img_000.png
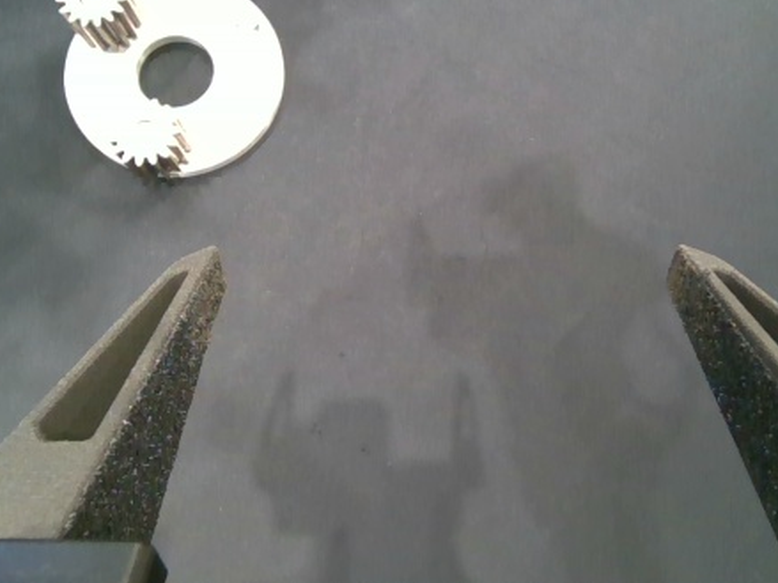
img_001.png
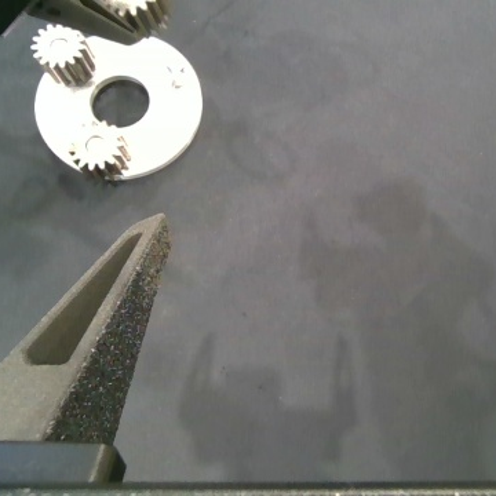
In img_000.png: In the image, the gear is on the left.
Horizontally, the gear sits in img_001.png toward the left.
